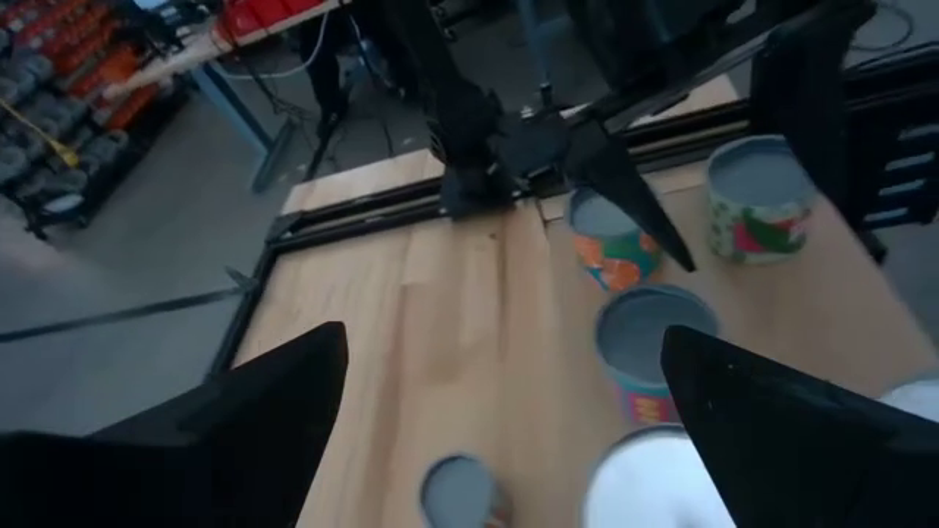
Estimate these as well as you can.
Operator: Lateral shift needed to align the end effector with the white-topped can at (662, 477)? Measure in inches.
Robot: I'd say 2.3in right.
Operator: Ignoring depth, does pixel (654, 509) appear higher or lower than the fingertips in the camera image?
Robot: Pixel (654, 509) is lower in the camera image.
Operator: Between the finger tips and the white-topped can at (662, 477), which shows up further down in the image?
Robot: In the image, the white-topped can at (662, 477) appears further down.
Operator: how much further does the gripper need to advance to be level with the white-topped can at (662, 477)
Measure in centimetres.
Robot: 3.9cm in the pointing direction.
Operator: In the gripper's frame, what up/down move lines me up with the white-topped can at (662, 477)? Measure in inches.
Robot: Move the gripper 2.9in down.
